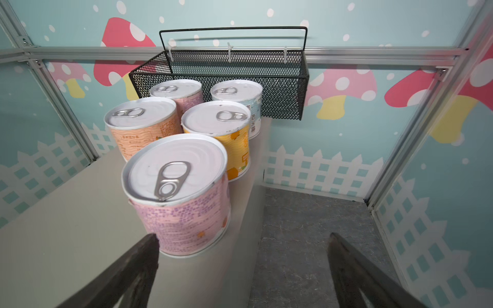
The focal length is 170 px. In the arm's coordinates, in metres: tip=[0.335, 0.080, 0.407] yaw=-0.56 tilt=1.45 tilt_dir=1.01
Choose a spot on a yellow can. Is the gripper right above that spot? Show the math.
Yellow can: at (216, 133)
Spot straight below the gripper: (240, 284)
Gap right in the picture ≈ -0.022 m
Gap up in the picture ≈ 0.091 m
Picture right, in the arm's axes = (cos(yaw), sin(yaw)) = (cos(-0.56), sin(-0.56)) = (0.847, -0.531)
Picture up, in the arm's axes = (-sin(yaw), cos(yaw)) = (0.531, 0.847)
Move = gap right × picture right + gap up × picture up = -0.022 × (0.847, -0.531) + 0.091 × (0.531, 0.847) = (0.030, 0.089) m
Goal = tip + move = (0.335, 0.080) + (0.030, 0.089) = (0.365, 0.169) m
Distance to move = √(0.030² + 0.089²) = 0.094 m
Lined up (within 0.02 m)? 0.094 ≥ 0.02, so no
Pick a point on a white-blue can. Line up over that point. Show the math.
White-blue can: at (237, 95)
Spot straight below the gripper: (240, 284)
Gap right in the picture ≈ -0.003 m
Gap up in the picture ≈ 0.182 m
Picture right, in the arm's axes = (cos(yaw), sin(yaw)) = (cos(-0.56), sin(-0.56)) = (0.847, -0.531)
Picture up, in the arm's axes = (-sin(yaw), cos(yaw)) = (0.531, 0.847)
Move = gap right × picture right + gap up × picture up = -0.003 × (0.847, -0.531) + 0.182 × (0.531, 0.847) = (0.094, 0.156) m
Goal = tip + move = (0.335, 0.080) + (0.094, 0.156) = (0.429, 0.236) m
Distance to move = √(0.094² + 0.156²) = 0.182 m
Lined up to begin with (within 0.02 m)? 0.182 ≥ 0.02, so no
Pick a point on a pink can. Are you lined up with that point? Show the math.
Pink can: at (179, 194)
Spot straight below the gripper: (240, 284)
Gap right in the picture ≈ -0.038 m
Gap up in the picture ≈ 0.025 m
Picture right, in the arm's axes = (cos(yaw), sin(yaw)) = (cos(-0.56), sin(-0.56)) = (0.847, -0.531)
Picture up, in the arm's axes = (-sin(yaw), cos(yaw)) = (0.531, 0.847)
Move = gap right × picture right + gap up × picture up = -0.038 × (0.847, -0.531) + 0.025 × (0.531, 0.847) = (-0.019, 0.041) m
Goal = tip + move = (0.335, 0.080) + (-0.019, 0.041) = (0.316, 0.121) m
Distance to move = √((-0.019)² + 0.041²) = 0.045 m
Lined up (within 0.02 m)? 0.045 ≥ 0.02, so no
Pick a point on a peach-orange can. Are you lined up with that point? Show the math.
Peach-orange can: at (141, 125)
Spot straight below the gripper: (240, 284)
Gap right in the picture ≈ -0.098 m
Gap up in the picture ≈ 0.106 m
Picture right, in the arm's axes = (cos(yaw), sin(yaw)) = (cos(-0.56), sin(-0.56)) = (0.847, -0.531)
Picture up, in the arm's axes = (-sin(yaw), cos(yaw)) = (0.531, 0.847)
Move = gap right × picture right + gap up × picture up = -0.098 × (0.847, -0.531) + 0.106 × (0.531, 0.847) = (-0.027, 0.142) m
Goal = tip + move = (0.335, 0.080) + (-0.027, 0.142) = (0.308, 0.222) m
Distance to move = √((-0.027)² + 0.142²) = 0.145 m
Lined up (within 0.02 m)? 0.145 ≥ 0.02, so no
